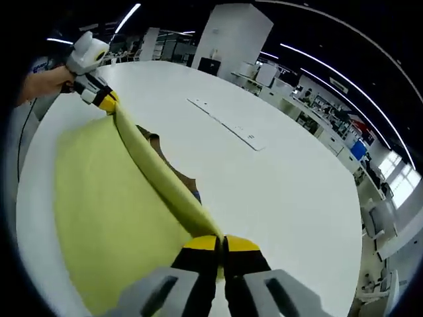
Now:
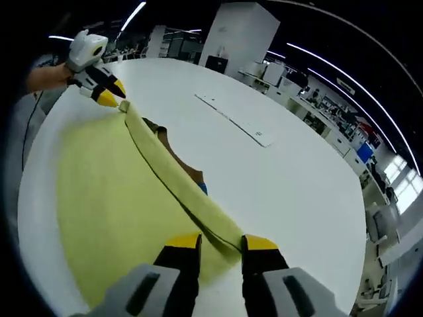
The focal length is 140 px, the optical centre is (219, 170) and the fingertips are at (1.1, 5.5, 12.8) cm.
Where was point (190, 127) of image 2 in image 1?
[182, 133]
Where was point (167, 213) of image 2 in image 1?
[159, 223]
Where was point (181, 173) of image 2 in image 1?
[174, 181]
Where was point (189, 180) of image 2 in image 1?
[183, 188]
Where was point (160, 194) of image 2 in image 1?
[153, 201]
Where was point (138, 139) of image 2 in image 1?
[131, 147]
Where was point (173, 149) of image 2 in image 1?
[166, 156]
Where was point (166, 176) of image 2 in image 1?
[159, 183]
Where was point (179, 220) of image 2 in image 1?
[172, 230]
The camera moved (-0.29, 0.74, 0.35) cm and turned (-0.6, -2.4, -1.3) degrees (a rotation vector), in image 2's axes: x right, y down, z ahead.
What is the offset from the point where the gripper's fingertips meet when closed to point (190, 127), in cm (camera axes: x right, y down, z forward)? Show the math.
Match in image 1: (182, 133)
Lens distortion: small
Corrected for the turn = (182, 133) rotated by (0.6, 2.4, 1.3) degrees = (189, 131)
Parallax in y = 131 - 127 = 4 px, too small to triangulate
Estimated depth ≈ 27.6 cm
Right of the camera ≈ -6.0 cm
Down from the camera ≈ -8.9 cm
Offset = (right, down, depth) - fingertips = (-6.0, -8.9, 27.6) - (1.1, 5.5, 12.8) = (-7.1, -14.4, 14.8) cm
Between the fingers? no
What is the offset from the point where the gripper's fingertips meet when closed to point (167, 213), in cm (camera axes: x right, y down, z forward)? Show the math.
Match in image 1: (159, 223)
Lens distortion: too large to triangulate
Estimated depth ≈ 13.6 cm
Right of the camera ≈ -5.5 cm
Down from the camera ≈ 4.5 cm
Offset = (right, down, depth) - fingertips = (-5.5, 4.5, 13.6) - (1.1, 5.5, 12.8) = (-6.6, -1.0, 0.8) cm
Between the fingers? no
